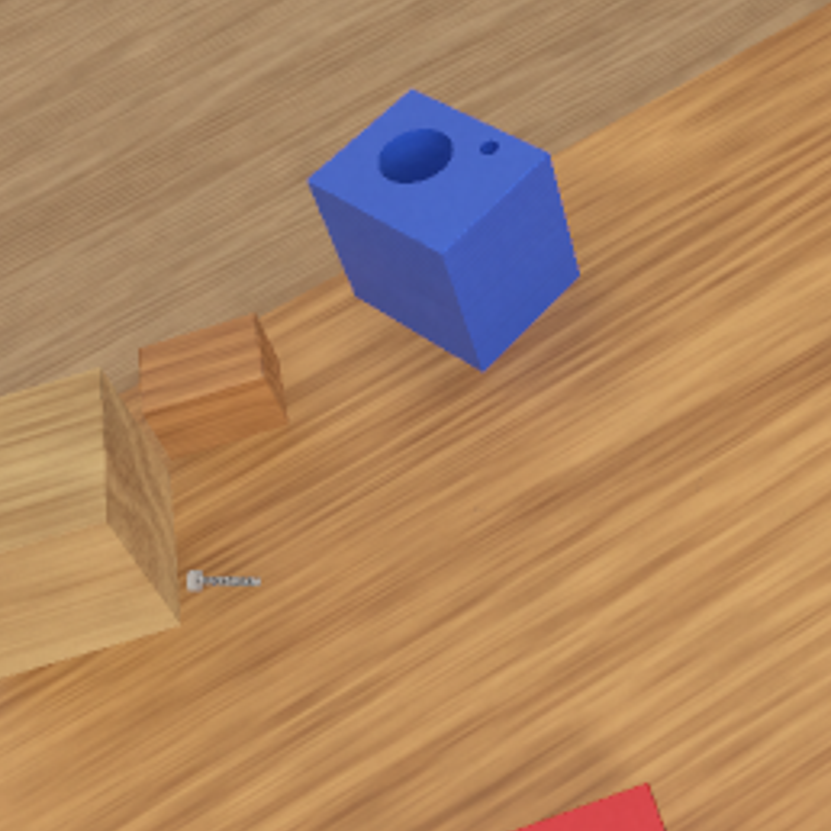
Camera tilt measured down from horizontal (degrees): 50°
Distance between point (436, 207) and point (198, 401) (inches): 4.2 inches
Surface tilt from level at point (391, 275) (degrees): 90°
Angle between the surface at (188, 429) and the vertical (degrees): 0°
